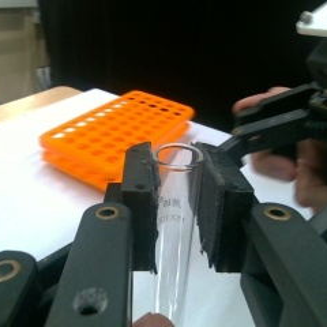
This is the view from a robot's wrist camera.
1. How far does the point at (300, 215) lie from the point of view of this shot in centimeters? Round it. Digits only.
8
2. Tell me if the point at (210, 81) is beyond 47 cm from the camera. Answer yes or no.
yes
3. depth from camera for the point at (123, 87)
Answer in centimeters. Round it. Digits only.
140
4. So how far away from us is the point at (210, 95) in this picture in centimeters? Round it. Digits only.
116
5. The point at (37, 53) from the point at (132, 61), distance in centimeters? Round it. Digits only.
72
6. Estimate how far from the lens the point at (132, 61) is. Answer in centimeters. Round it. Digits only.
132
7. Need depth of the point at (37, 53) from the camera. Answer in centimeters. Round it. Digits only.
168
